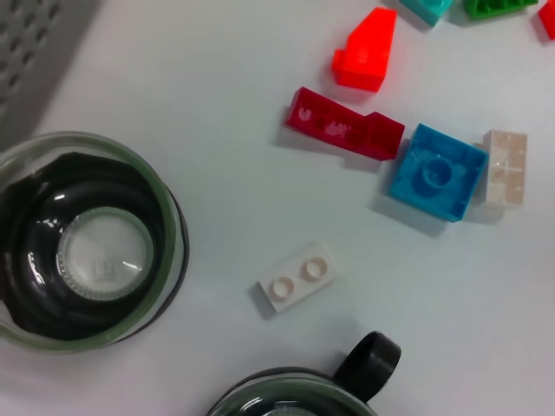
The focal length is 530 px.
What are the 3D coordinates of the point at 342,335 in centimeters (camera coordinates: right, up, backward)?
(2.9, -5.2, -22.2)

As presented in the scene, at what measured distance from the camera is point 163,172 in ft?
0.766

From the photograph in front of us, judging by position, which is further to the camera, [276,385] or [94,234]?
[94,234]

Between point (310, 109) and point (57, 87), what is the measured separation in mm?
110

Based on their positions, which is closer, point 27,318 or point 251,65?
point 27,318

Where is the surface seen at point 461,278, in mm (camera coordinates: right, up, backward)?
(81, -29, -227)

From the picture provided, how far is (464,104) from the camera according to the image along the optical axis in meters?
0.240

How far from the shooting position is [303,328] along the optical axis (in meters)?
0.223

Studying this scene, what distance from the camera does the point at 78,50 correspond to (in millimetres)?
241

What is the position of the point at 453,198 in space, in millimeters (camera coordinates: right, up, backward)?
(76, 5, -224)

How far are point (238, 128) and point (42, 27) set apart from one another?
86mm

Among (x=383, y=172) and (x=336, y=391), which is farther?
(x=383, y=172)

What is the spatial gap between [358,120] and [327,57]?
0.038 meters

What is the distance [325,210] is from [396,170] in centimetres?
3.6

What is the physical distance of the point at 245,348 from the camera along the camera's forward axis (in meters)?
0.221

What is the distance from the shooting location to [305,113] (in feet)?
0.746

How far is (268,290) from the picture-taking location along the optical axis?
0.724ft

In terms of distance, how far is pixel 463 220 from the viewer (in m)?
0.231

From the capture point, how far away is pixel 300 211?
0.758 ft

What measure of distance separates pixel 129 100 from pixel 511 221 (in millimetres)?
176

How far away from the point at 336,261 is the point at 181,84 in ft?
0.348
